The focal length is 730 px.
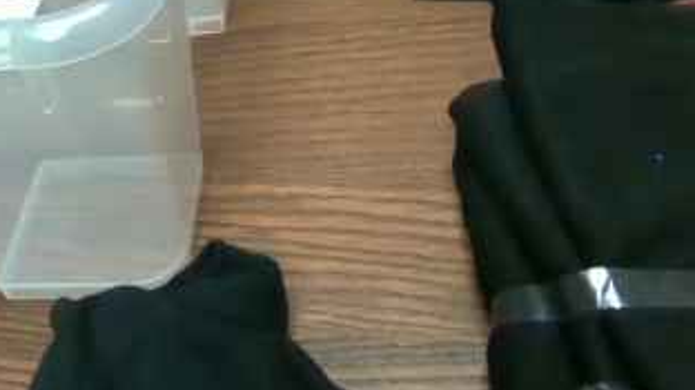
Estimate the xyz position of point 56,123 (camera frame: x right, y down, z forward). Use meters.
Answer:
(-0.083, -0.020, 0.196)

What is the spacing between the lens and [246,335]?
0.691 ft

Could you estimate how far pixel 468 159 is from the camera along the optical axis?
0.291 meters

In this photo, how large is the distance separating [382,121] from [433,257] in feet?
0.261

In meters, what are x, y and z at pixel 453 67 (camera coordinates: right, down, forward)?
(0.050, -0.062, 0.363)

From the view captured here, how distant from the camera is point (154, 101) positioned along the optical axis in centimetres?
19.7

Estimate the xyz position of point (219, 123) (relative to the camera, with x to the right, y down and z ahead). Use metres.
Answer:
(-0.062, -0.034, 0.342)

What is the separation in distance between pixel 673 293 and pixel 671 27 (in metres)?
0.126

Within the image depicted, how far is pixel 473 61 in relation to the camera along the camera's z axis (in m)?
0.366

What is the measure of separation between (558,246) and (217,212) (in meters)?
0.136

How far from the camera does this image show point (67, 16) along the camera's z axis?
170 mm

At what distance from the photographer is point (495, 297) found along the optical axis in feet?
0.840

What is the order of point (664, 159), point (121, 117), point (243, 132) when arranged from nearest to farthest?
point (121, 117) < point (664, 159) < point (243, 132)

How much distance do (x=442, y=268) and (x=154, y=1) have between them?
6.15 inches

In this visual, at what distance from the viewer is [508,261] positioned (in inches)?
10.11

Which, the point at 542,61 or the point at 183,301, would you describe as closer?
the point at 183,301

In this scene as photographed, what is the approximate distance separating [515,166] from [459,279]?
47 millimetres

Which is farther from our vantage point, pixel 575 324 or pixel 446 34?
pixel 446 34

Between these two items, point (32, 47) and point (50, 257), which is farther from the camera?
point (50, 257)

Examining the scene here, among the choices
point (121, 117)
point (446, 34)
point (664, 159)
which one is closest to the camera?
point (121, 117)

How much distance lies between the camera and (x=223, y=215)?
30.5 cm

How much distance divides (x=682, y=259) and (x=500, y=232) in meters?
0.055

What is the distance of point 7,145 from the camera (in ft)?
0.670
